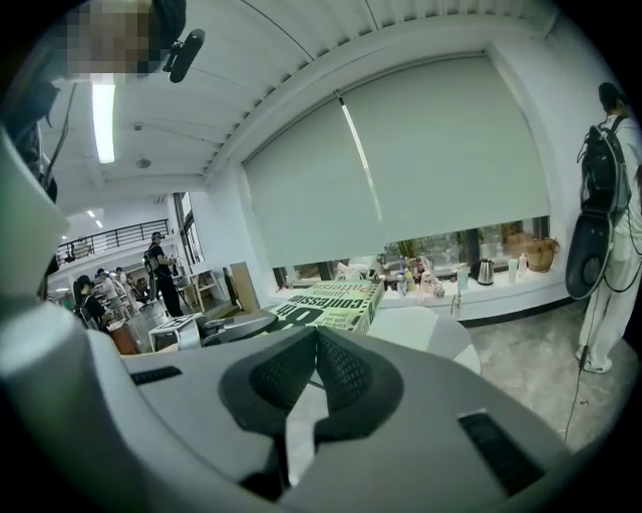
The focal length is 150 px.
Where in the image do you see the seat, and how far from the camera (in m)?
(426, 330), 0.734 m

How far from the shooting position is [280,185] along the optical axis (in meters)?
1.650

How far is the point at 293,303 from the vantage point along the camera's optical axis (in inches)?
10.96

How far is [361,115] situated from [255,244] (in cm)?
190.8

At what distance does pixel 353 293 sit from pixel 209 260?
3460mm

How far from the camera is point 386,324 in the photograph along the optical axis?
911 millimetres

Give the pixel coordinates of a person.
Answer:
(623, 250)

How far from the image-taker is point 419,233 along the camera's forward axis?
3.548 feet

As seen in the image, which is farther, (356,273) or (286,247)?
(286,247)

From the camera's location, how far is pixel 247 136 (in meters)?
1.595

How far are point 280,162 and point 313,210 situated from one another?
2.429 feet

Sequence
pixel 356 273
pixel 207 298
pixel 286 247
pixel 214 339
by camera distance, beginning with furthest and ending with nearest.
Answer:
pixel 207 298 > pixel 286 247 > pixel 356 273 > pixel 214 339

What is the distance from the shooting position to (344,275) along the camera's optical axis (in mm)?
1375

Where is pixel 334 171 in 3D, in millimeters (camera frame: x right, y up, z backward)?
(131, 771, -1310)

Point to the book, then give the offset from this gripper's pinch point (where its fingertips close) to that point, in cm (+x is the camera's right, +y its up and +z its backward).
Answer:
[326,305], offset (1.7, -3.2, -14.1)

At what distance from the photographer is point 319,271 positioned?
1.829m

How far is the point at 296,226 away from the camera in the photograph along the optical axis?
5.456ft

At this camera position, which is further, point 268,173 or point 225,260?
point 225,260

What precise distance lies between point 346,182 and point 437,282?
1.172 meters

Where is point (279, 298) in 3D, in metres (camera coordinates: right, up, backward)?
(-0.522, -0.556, -1.855)
